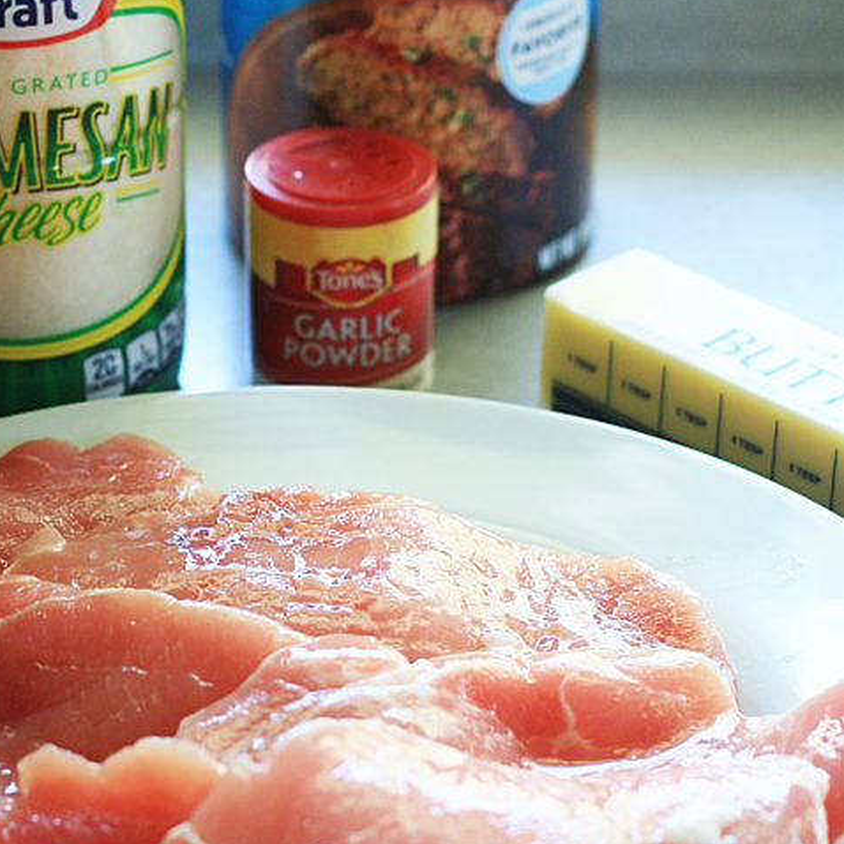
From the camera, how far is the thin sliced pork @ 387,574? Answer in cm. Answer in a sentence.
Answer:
Relative to the camera, the thin sliced pork @ 387,574 sits at a depth of 62.4 centimeters.
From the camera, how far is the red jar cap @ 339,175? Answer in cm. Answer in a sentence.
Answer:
Relative to the camera, the red jar cap @ 339,175 sits at a depth of 70.8 centimeters.
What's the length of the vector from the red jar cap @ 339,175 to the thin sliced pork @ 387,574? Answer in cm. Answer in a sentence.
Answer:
Going straight from the red jar cap @ 339,175 to the thin sliced pork @ 387,574 covers 11.5 centimeters.
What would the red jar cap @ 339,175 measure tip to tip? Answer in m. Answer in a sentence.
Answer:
Taking its longest dimension, the red jar cap @ 339,175 measures about 0.040 meters.
